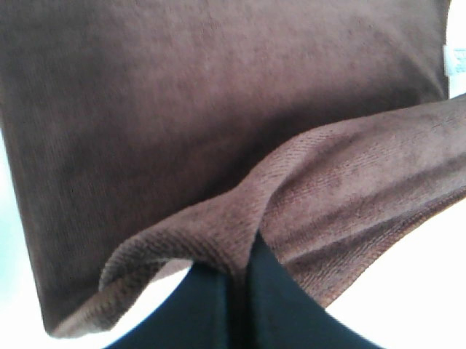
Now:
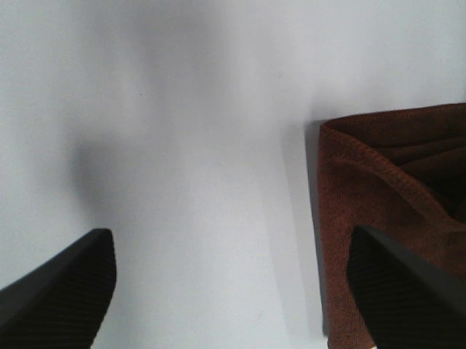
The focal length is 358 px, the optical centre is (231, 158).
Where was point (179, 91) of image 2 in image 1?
out of view
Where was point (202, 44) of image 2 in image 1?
out of view
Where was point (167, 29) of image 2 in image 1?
out of view
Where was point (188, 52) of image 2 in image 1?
out of view
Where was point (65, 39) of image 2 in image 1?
out of view
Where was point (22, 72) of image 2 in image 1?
out of view
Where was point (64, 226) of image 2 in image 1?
out of view
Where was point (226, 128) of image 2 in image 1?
out of view
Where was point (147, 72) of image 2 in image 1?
out of view
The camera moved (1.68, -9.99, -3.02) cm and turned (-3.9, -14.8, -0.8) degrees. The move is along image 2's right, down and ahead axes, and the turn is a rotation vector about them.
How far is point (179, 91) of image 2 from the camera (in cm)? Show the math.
Same point in image 1: out of view, so can't triangulate
Depth ≈ 20.2 cm
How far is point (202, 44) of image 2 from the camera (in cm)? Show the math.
Same point in image 1: out of view, so can't triangulate
Depth ≈ 20.1 cm
